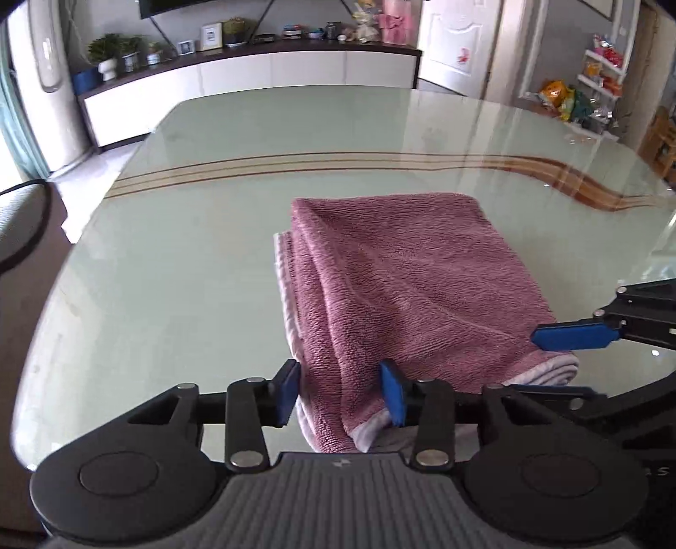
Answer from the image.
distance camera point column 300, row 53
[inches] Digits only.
50.4
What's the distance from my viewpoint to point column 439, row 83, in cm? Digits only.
226.4
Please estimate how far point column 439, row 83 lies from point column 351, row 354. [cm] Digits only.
294.3
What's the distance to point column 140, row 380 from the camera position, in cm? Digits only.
18.8
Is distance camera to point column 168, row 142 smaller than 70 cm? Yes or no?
Yes
